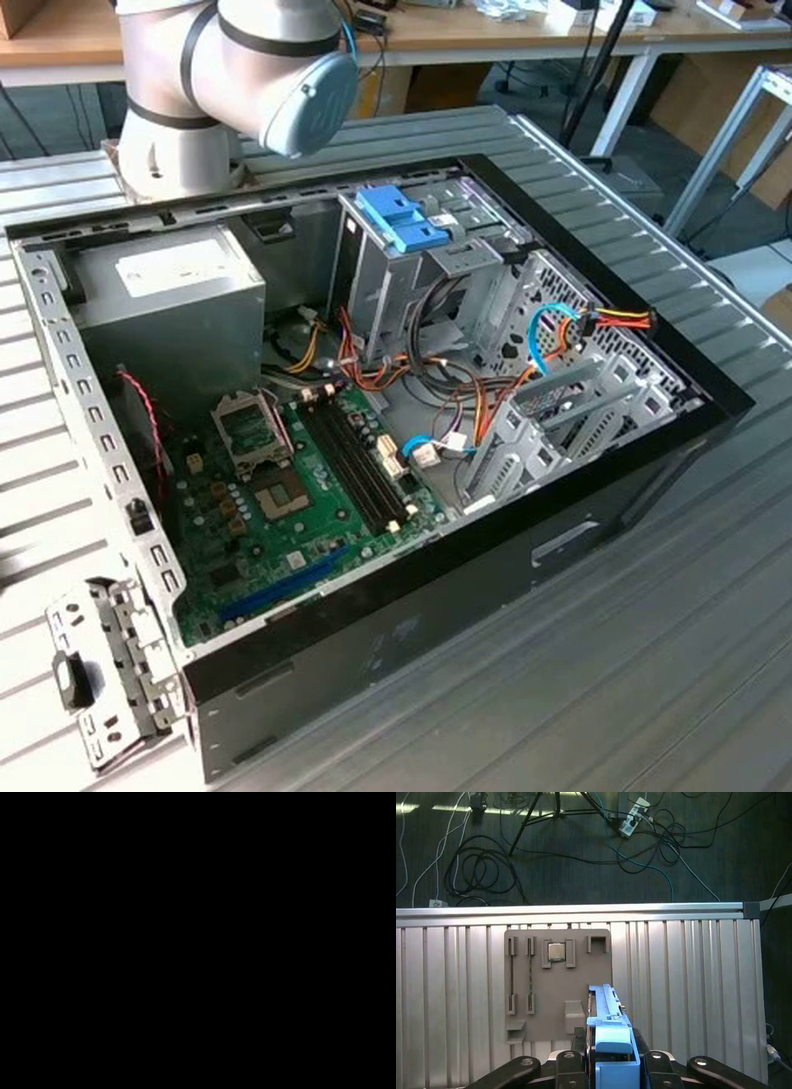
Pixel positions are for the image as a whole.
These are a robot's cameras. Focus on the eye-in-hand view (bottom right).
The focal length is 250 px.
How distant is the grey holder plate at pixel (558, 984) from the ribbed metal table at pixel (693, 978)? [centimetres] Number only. 28.3
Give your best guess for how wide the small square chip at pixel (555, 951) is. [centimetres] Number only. 3.2
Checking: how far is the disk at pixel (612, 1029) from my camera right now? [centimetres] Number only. 12.4
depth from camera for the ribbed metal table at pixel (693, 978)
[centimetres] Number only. 51.8
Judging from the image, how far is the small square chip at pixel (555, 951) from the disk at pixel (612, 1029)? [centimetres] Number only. 36.1
